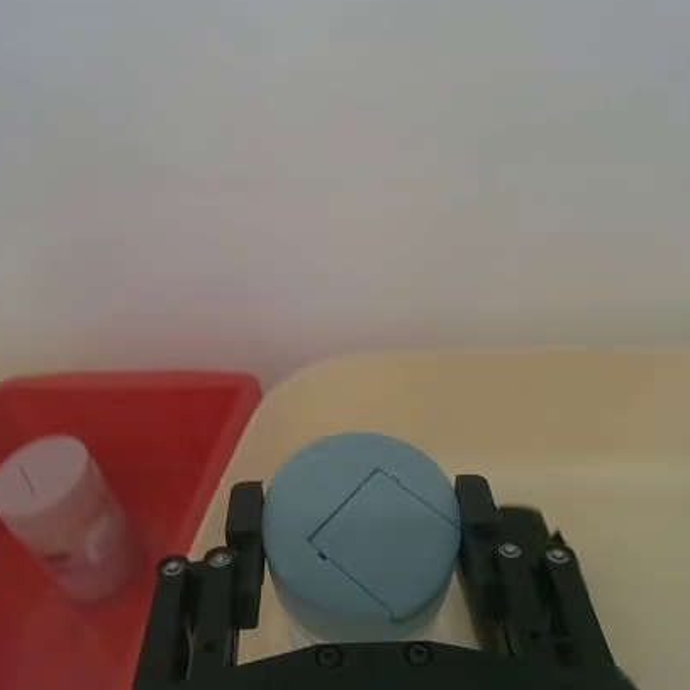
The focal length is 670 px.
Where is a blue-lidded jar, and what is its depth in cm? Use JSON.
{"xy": [361, 533], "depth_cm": 15.4}
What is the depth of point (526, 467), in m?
0.350
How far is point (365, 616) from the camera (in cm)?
14.7
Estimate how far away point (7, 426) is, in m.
0.412
